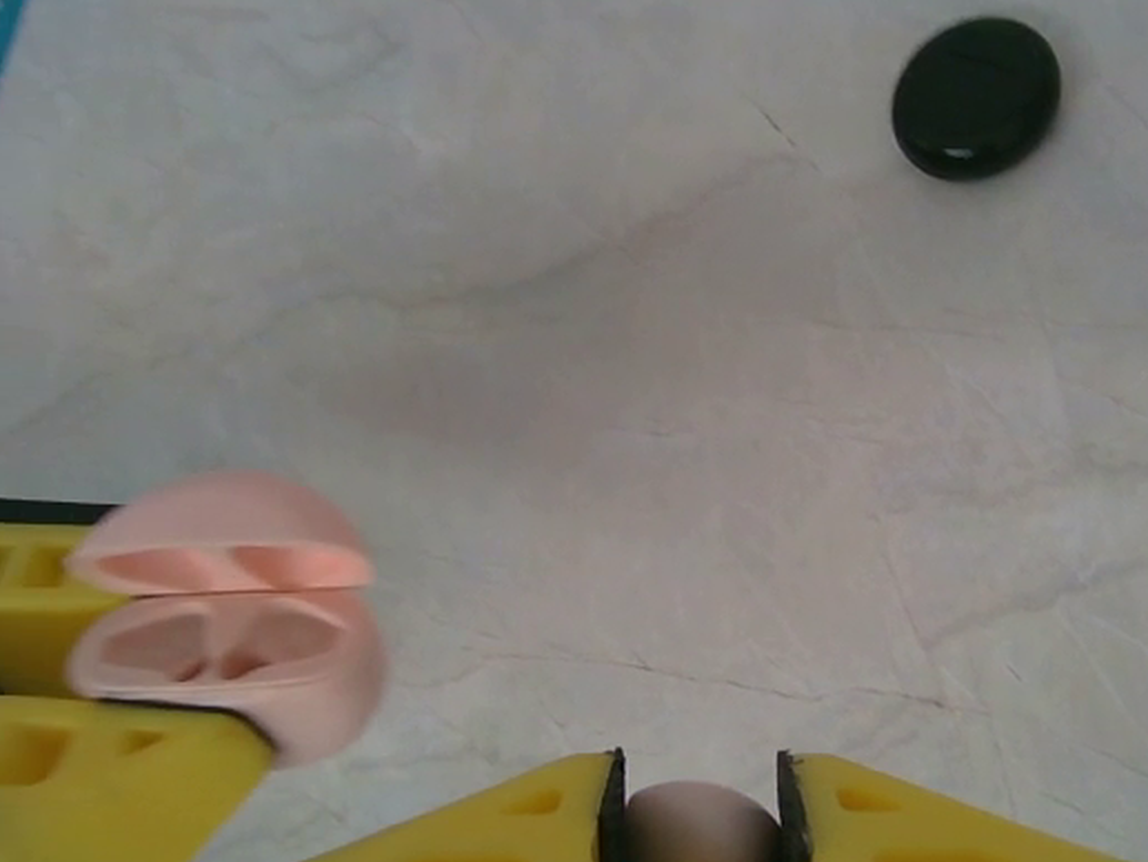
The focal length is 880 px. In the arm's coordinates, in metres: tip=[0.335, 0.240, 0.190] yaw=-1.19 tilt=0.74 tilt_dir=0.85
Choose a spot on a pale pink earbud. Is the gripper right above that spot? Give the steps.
Pale pink earbud: pixel (702, 852)
Spot straight below the gripper: (700, 801)
Error right in the image ≈ 0.003 m
Error up in the image ≈ -0.004 m
Image right, in the arm's axes = (cos(yaw), sin(yaw)) = (cos(-1.19), sin(-1.19)) = (0.372, -0.928)
Image up, in the arm's axes = (-sin(yaw), cos(yaw)) = (0.928, 0.372)
Move = error right × image right + error up × image up = 0.003 × (0.372, -0.928) + (-0.004) × (0.928, 0.372) = (-0.003, -0.004) m
New position = tip + move = (0.335, 0.240) + (-0.003, -0.004) = (0.332, 0.236) m
Distance to move = √((-0.003)² + (-0.004)²) = 0.005 m
Lined up (within 0.02 m)? 0.005 < 0.02, so yes
